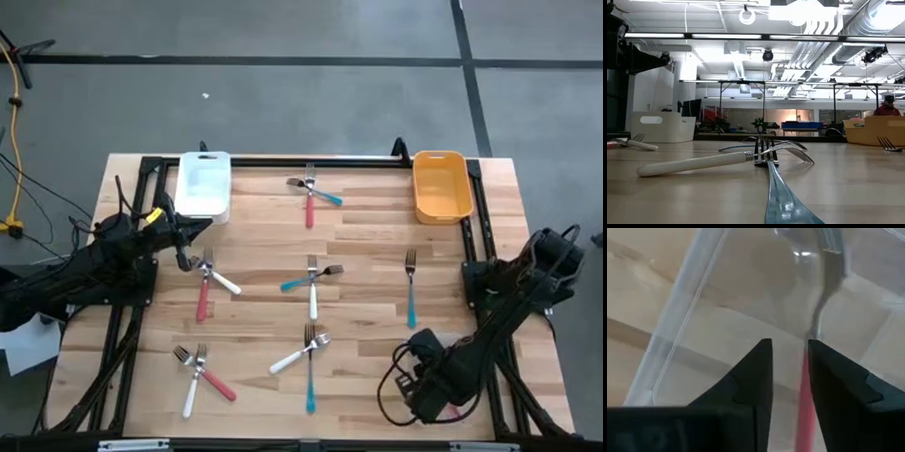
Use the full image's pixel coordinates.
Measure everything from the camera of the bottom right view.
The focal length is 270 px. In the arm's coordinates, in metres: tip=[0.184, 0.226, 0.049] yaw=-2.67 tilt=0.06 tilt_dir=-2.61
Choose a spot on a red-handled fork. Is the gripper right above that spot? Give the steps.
Red-handled fork: pixel (817, 311)
Spot straight below the gripper: (779, 299)
Gap right in the image ≈ 0.024 m
Gap up in the image ≈ -0.009 m
Image right, in the arm's axes = (cos(yaw), sin(yaw)) = (cos(-2.67), sin(-2.67)) = (-0.891, -0.454)
Image up, in the arm's axes = (-sin(yaw), cos(yaw)) = (0.454, -0.891)
Move = gap right · image right + gap up · image up = 0.024 · (-0.891, -0.454) + (-0.009) · (0.454, -0.891) = (-0.025, -0.003) m
Target = tip + move = (0.184, 0.226) + (-0.025, -0.003) = (0.159, 0.223) m
Distance to move = √((-0.025)² + (-0.003)²) = 0.025 m
Lined up (within 0.02 m)? 0.025 ≥ 0.02, so no
